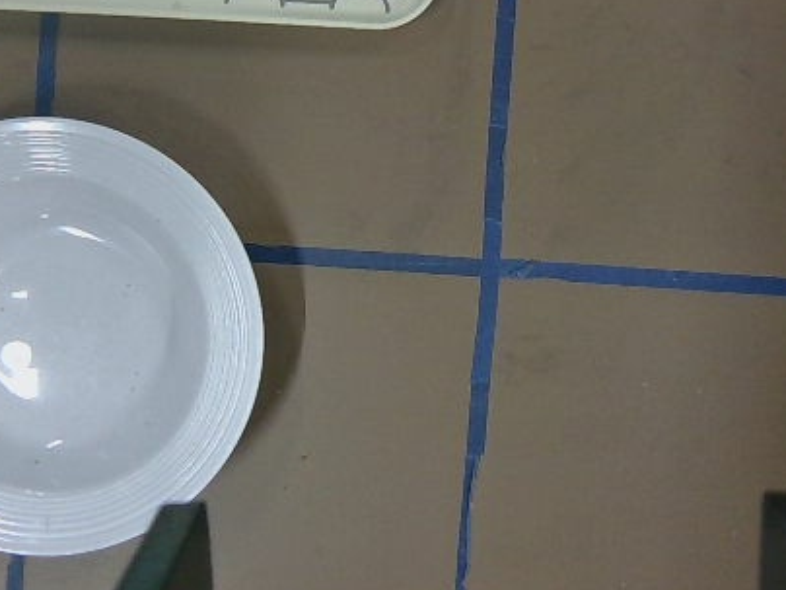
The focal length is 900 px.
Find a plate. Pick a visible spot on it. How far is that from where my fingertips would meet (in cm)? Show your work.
Where the fingertips would meet: at (479, 516), depth ≈ 16.0 cm
Plate: at (43, 326), depth ≈ 48.1 cm
Forward = object depth − fingertip depth = 48.1 − 16.0 = 32.1 cm
Right of the fingertips ≈ -20.8 cm
Down from the fingertips ≈ 1.4 cm
Straight-line distance = √(forward² + right² + down²) = √(32.1² + (-20.8)² + 1.4²) = 38.3 cm
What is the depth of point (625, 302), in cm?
49.1
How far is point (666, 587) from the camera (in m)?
0.496
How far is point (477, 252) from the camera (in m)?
0.490
